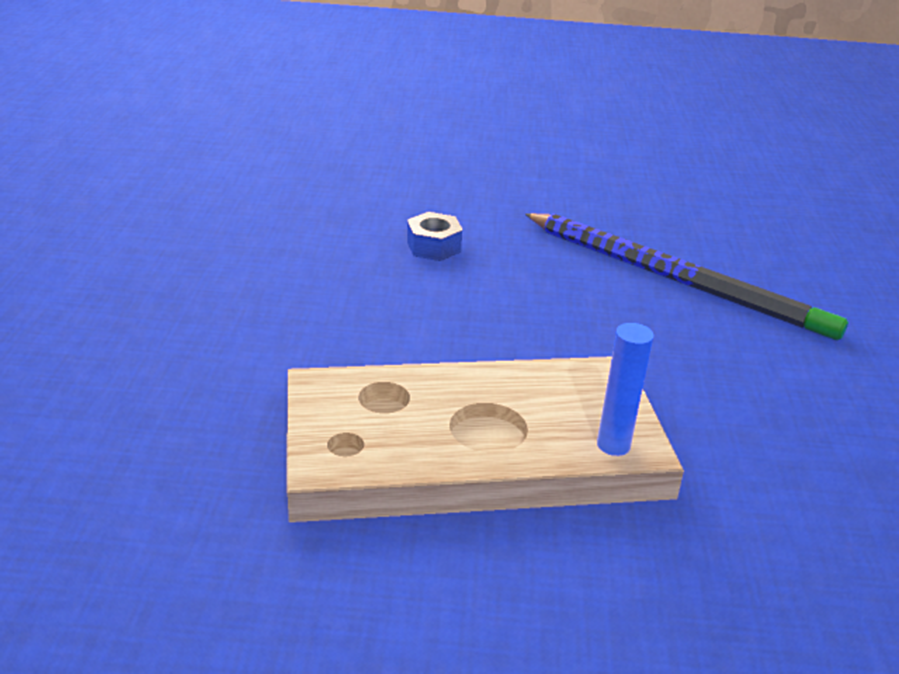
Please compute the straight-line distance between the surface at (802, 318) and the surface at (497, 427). around 13.0 cm
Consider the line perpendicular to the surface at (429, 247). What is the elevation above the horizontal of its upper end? around 0 deg
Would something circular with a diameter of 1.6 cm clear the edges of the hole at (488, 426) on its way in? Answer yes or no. yes
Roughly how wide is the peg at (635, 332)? around 0.9 cm
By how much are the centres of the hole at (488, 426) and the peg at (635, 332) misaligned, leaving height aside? around 3.5 cm
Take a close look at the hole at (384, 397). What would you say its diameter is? around 1.5 cm
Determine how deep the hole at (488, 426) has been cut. around 0.5 cm
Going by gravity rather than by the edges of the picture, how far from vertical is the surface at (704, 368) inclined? around 90 deg
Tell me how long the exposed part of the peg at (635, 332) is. around 3.7 cm
